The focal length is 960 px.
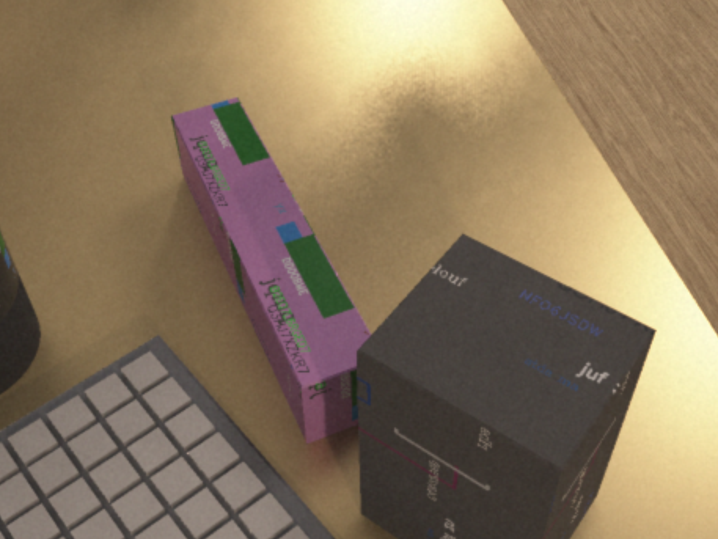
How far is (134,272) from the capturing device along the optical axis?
502 millimetres

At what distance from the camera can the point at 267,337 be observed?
0.440 meters

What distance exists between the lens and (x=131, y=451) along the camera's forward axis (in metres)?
0.412

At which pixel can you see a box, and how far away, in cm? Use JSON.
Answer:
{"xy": [274, 266], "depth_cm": 44.3}

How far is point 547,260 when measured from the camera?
1.653 feet

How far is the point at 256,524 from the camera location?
1.278 feet

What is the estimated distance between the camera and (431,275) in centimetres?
34.2

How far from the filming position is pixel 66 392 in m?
0.436

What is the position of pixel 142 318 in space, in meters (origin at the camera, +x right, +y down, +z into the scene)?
(-0.110, 0.025, 0.482)

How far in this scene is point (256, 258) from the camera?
1.465 ft

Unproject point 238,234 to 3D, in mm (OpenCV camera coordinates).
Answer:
(-58, -16, 457)
